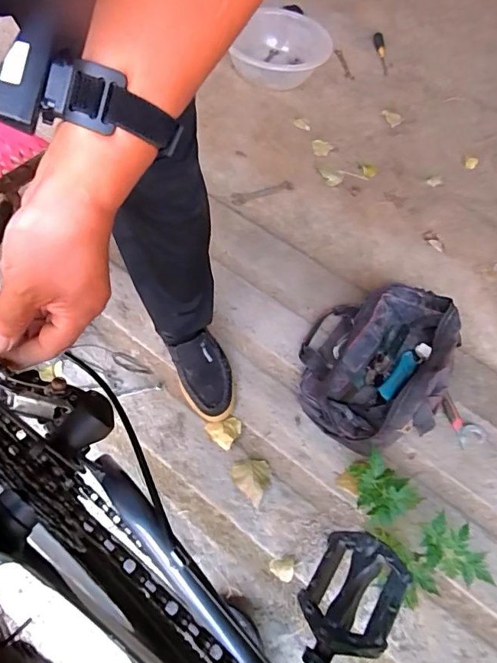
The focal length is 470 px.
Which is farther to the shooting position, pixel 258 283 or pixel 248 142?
pixel 248 142

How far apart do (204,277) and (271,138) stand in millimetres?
702

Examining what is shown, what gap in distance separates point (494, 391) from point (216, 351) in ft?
1.77

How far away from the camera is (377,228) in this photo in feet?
3.86

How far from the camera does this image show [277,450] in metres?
0.87

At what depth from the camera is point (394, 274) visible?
109.5cm

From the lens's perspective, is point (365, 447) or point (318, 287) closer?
point (365, 447)

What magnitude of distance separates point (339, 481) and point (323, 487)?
29 millimetres

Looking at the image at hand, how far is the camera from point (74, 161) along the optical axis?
0.27 metres

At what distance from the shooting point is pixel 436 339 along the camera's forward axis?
2.847 feet

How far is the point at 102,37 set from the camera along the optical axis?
0.26m

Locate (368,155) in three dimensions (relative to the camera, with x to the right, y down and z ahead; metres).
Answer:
(0.343, -0.505, 1.332)

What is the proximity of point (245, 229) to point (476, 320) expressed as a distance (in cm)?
55.2

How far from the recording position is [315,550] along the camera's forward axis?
31.39 inches

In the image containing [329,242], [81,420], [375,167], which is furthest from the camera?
[375,167]

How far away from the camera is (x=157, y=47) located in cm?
24.7

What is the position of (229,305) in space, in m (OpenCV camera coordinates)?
(-0.043, -0.056, 0.995)

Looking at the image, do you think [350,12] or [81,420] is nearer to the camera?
[81,420]

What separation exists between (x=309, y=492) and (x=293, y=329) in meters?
0.32

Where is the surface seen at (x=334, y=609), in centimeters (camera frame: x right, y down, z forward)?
(6.2, 20.4, 36.2)

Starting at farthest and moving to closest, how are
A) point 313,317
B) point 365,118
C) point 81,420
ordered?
point 365,118
point 313,317
point 81,420

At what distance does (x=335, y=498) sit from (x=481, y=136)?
3.899ft

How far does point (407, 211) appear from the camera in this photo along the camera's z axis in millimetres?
1225
